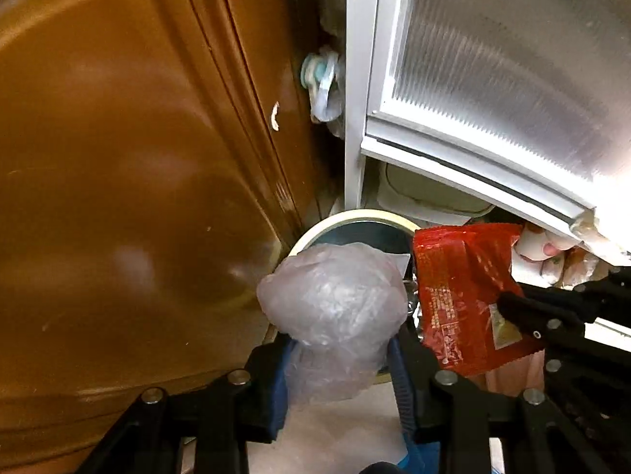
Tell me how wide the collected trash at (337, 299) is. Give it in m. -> 0.048 meters, roughly.
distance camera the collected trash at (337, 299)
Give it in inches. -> Somewhere near 4.1 inches.
